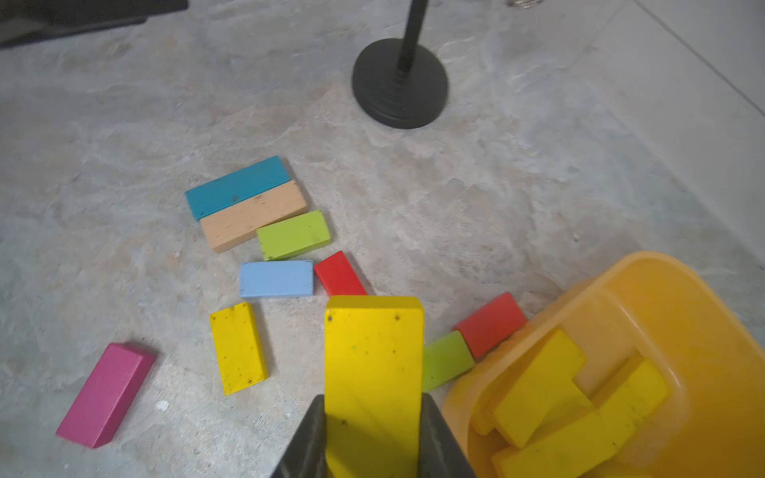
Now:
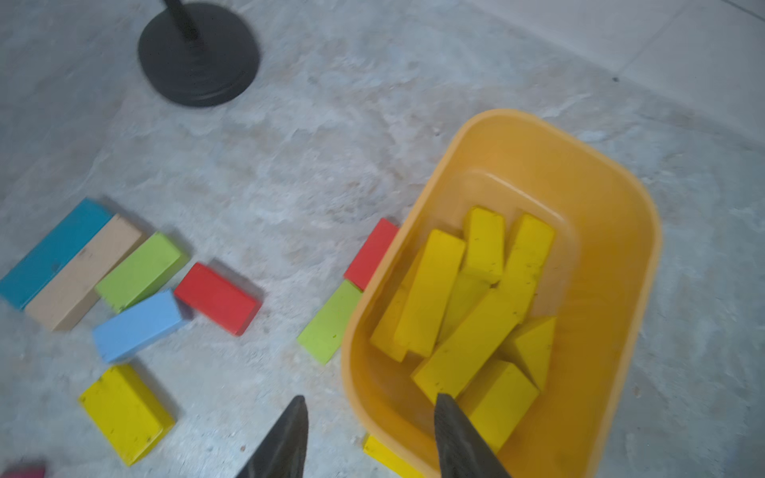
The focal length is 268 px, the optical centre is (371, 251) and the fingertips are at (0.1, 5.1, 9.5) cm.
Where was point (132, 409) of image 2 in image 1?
[246, 347]
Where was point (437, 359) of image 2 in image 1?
[527, 454]
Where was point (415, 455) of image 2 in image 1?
out of view
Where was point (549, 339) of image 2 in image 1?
out of view
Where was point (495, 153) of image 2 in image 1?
[638, 291]
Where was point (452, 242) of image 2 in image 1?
[574, 352]
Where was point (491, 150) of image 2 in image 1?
[636, 285]
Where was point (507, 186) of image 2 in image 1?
[633, 323]
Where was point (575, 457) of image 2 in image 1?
out of view
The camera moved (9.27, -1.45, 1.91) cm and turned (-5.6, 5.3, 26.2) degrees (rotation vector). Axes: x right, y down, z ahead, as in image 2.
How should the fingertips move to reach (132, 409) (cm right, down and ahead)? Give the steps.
Same point in image 1: (246, 347)
Lens distortion: small
Corrected for the turn = (246, 347) rotated by (5.6, -5.3, -26.2) degrees = (272, 373)
Parallax in x = 272 − 132 = 140 px
Pixels from centre = 272 − 371 = -99 px
Depth = (focal length × move right − pixels from centre × move ahead) / parallax = (268 × 9.27 − (-99) × 1.91) / 140 = (2484.36 − (-189.09)) / 140 = 2673.45 / 140 = 19.1 cm
Right of the camera ≈ -17.1 cm
Down from the camera ≈ 10.4 cm
From the fingertips = (right, down, depth) − fingertips = (-17.1, 10.4, 19.1) − (0.1, 5.1, 9.5) = (-17.2, 5.3, 9.6) cm
Is that point where the fingertips would close? no
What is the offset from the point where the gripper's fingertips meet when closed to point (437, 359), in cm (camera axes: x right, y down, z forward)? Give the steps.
Same point in image 1: (527, 454)
Lens distortion: small
Corrected for the turn = (527, 454) rotated by (5.6, -5.3, -26.2) degrees = (548, 334)
Parallax in x = 548 − 437 = 111 px
Pixels from centre = 548 − 371 = 177 px
Depth = (focal length × move right − pixels from centre × move ahead) / parallax = (268 × 9.27 − 177 × 1.91) / 111 = (2484.36 − 338.07) / 111 = 2146.29 / 111 = 19.3 cm
Right of the camera ≈ 4.7 cm
Down from the camera ≈ 7.2 cm
From the fingertips = (right, down, depth) − fingertips = (4.7, 7.2, 19.3) − (0.1, 5.1, 9.5) = (4.6, 2.1, 9.8) cm
Is that point where the fingertips would close? no
